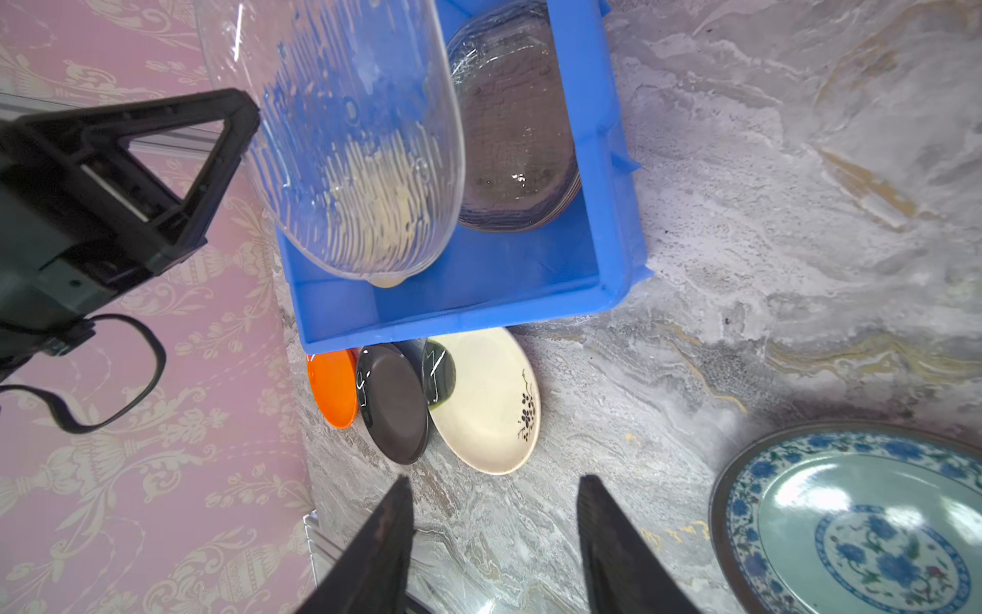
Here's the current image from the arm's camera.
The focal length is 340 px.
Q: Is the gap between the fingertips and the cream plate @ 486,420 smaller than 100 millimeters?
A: No.
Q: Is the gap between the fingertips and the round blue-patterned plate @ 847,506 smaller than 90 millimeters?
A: No.
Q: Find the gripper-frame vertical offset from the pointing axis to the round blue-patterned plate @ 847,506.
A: 92 millimeters down.
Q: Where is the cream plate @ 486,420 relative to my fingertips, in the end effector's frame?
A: 7 millimeters left, 173 millimeters down, 203 millimeters forward.
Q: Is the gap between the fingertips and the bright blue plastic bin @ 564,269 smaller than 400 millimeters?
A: Yes.
